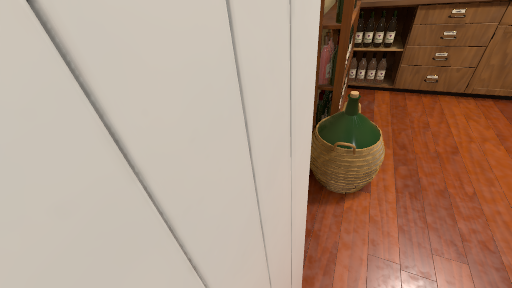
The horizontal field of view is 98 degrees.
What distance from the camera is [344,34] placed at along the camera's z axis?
1.220 metres

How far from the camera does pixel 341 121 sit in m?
1.171

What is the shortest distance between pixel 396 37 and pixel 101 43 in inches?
113.44

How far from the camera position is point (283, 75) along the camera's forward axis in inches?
9.33

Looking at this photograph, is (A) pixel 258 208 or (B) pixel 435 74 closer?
(A) pixel 258 208

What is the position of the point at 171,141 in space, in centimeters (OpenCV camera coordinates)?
(-4.8, -0.1, 12.7)

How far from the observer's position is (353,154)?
3.710 feet

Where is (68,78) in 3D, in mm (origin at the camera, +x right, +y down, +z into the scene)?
(-67, -23, 79)

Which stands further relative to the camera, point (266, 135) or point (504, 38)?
point (504, 38)

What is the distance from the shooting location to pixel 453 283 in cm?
94.2

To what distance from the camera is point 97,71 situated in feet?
0.284

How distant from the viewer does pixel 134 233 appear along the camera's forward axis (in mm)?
120

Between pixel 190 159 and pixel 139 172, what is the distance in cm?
3.5

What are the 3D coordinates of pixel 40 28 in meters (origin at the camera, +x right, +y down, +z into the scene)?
(-0.068, -0.037, 0.071)

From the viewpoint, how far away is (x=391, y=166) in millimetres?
1490

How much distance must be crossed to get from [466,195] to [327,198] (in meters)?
0.769

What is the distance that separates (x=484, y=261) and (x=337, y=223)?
2.049 ft

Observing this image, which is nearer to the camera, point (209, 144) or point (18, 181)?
point (18, 181)

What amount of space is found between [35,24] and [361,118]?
1257mm

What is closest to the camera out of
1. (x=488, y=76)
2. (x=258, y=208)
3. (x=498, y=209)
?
(x=258, y=208)

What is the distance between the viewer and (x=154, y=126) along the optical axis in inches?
4.53

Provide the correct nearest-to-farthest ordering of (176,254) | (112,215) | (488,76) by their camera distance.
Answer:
(112,215) < (176,254) < (488,76)

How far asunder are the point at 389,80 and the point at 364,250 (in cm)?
191.7
